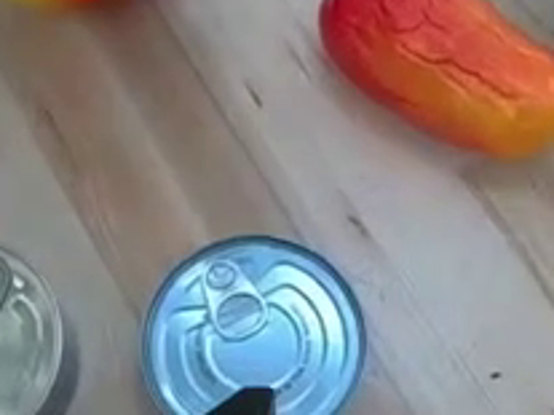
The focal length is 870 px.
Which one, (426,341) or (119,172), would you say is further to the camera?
(119,172)

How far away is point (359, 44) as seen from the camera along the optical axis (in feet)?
1.214

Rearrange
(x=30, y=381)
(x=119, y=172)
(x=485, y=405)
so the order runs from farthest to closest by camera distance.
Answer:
(x=119, y=172) > (x=485, y=405) > (x=30, y=381)

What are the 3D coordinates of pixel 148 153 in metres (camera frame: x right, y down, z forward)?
(-0.055, -0.023, 0.393)

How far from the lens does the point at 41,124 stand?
0.398 m

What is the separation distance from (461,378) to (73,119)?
0.669 ft

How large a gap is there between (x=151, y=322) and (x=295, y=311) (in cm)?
5.5

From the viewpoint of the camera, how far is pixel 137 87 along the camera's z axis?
1.328 ft

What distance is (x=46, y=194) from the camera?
38.7cm

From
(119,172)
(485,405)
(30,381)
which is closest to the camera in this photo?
(30,381)

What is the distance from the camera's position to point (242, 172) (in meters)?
0.390

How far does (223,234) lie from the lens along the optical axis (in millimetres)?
380

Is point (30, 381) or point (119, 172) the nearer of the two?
point (30, 381)

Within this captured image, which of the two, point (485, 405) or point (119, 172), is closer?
point (485, 405)

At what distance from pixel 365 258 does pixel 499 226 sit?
0.203ft

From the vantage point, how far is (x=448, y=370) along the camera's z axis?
35.7 centimetres

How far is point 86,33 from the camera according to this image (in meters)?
0.415

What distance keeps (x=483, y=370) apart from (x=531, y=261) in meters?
0.055

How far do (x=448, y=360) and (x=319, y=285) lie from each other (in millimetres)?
67

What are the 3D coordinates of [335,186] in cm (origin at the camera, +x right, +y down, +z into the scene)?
(2.7, -0.9, 38.7)

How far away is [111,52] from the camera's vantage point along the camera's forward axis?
16.20 inches

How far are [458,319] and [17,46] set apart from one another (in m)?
0.233

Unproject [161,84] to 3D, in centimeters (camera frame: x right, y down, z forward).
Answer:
(-5.1, -5.5, 40.5)
